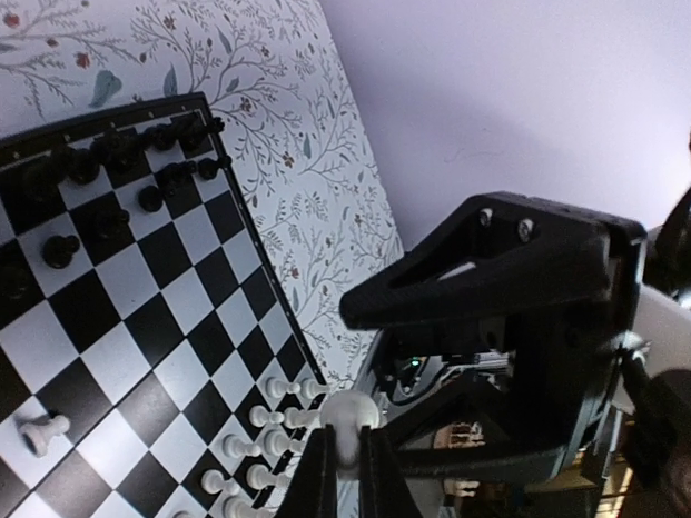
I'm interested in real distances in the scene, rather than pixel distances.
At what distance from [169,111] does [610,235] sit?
25.1 centimetres

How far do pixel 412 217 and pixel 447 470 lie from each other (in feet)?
1.95

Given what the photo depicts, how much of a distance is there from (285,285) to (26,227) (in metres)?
0.23

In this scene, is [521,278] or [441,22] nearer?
[521,278]

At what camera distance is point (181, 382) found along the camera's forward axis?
0.658 ft

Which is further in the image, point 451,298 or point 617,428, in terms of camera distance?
point 617,428

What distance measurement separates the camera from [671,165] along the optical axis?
0.47m

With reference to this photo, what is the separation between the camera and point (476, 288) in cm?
9.7

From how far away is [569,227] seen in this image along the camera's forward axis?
0.10 meters

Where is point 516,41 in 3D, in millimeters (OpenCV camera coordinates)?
(271, -342, 490)

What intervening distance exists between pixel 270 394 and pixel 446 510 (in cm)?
68.9

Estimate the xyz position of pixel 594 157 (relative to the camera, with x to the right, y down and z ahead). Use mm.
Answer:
(416, -168, 525)

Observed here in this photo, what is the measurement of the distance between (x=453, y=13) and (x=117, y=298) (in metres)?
0.60

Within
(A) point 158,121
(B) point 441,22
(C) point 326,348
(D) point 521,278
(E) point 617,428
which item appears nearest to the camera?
(D) point 521,278

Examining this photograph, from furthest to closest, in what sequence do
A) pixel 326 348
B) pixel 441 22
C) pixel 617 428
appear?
1. pixel 617 428
2. pixel 441 22
3. pixel 326 348

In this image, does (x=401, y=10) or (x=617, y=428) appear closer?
(x=401, y=10)

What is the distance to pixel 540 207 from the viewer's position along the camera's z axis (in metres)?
0.12

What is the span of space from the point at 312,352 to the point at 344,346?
9.3cm

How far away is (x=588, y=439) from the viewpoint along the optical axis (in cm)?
12.4

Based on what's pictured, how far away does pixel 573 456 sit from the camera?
0.12 meters

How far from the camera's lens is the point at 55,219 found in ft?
0.47

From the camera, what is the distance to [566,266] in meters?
0.09

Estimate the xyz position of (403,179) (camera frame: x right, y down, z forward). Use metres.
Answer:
(0.103, -0.141, 0.659)
